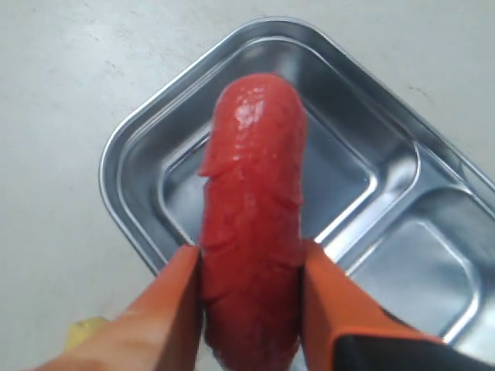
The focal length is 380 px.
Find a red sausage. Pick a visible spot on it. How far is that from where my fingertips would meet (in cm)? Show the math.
Where the fingertips would meet: at (251, 276), depth ≈ 12.0 cm
Red sausage: at (250, 239), depth ≈ 9.3 cm
Forward = object depth - fingertip depth = 9.3 - 12.0 = -2.7 cm
Right of the fingertips ≈ -0.1 cm
Down from the fingertips ≈ -1.7 cm
Total distance = sqrt(forward^2 + right^2 + down^2) = sqrt((-2.7)^2 + (-0.1)^2 + (-1.7)^2) = 3.2 cm
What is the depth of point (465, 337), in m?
0.227
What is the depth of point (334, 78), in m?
0.222
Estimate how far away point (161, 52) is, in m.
0.288
